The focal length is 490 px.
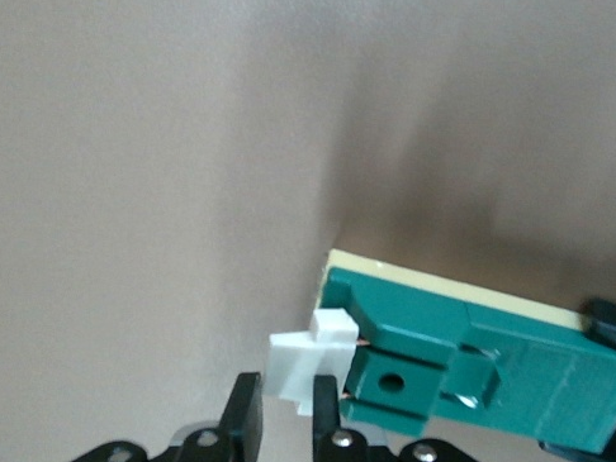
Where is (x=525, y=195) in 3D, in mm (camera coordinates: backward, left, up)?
(-174, -78, 13)

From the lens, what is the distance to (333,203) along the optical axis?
185 millimetres

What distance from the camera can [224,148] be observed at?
0.183 meters

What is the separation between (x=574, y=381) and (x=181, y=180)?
160 millimetres

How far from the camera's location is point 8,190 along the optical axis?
0.202 metres

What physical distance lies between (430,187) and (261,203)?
0.063 metres

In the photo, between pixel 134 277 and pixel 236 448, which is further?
pixel 134 277

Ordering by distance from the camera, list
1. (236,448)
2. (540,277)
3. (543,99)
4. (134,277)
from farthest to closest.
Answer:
(134,277)
(540,277)
(543,99)
(236,448)

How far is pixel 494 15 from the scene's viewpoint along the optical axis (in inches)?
6.12

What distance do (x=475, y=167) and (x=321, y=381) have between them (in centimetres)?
9.1

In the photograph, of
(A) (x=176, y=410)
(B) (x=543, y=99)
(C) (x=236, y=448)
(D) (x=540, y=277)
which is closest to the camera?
(C) (x=236, y=448)

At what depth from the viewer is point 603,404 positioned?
170mm

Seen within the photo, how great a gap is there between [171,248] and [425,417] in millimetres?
116

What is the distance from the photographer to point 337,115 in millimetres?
173

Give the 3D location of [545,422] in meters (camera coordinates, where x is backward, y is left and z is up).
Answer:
(-0.173, -0.085, -0.069)

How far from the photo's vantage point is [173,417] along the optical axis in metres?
0.232

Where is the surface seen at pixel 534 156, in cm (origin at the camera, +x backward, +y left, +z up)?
(-16.9, -7.9, 2.6)

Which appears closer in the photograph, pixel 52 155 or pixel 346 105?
pixel 346 105

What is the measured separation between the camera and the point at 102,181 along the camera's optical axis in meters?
0.194

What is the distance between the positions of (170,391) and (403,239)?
0.423 ft

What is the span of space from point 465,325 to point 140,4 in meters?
0.155

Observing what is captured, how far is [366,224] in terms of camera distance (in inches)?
7.33

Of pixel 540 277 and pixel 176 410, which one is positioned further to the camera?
pixel 176 410
